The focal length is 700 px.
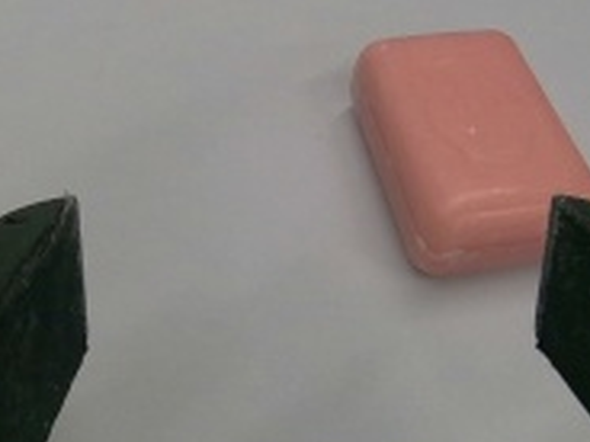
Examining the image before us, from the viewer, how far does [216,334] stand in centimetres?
18.8

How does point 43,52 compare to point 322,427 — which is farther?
point 43,52

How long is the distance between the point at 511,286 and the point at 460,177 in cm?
3.7

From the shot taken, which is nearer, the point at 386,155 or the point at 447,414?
the point at 447,414

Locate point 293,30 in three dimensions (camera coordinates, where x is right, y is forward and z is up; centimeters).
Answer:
(-0.1, 26.1, 7.2)

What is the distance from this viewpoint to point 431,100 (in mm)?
206

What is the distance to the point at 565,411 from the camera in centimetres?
18.5

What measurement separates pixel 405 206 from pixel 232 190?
54 mm

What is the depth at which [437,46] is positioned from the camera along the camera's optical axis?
22.0cm

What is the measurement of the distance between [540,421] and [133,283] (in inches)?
4.46

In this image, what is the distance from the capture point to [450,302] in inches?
7.87

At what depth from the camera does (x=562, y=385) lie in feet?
0.618

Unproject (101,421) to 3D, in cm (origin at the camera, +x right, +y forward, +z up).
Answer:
(-4.8, 17.1, -5.0)

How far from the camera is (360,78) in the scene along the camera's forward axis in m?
0.219

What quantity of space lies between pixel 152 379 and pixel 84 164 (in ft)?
0.250

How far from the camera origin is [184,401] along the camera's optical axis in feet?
0.577

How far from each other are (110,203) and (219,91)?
59 mm

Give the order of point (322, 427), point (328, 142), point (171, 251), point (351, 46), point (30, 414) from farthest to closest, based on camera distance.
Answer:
point (351, 46) → point (328, 142) → point (171, 251) → point (322, 427) → point (30, 414)

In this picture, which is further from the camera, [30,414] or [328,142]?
[328,142]

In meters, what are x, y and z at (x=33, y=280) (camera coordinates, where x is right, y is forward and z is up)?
(-0.030, 0.078, -0.007)

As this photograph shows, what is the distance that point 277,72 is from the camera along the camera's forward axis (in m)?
0.248

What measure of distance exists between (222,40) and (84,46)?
0.051 meters

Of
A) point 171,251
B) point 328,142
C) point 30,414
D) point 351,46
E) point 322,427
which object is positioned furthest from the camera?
point 351,46
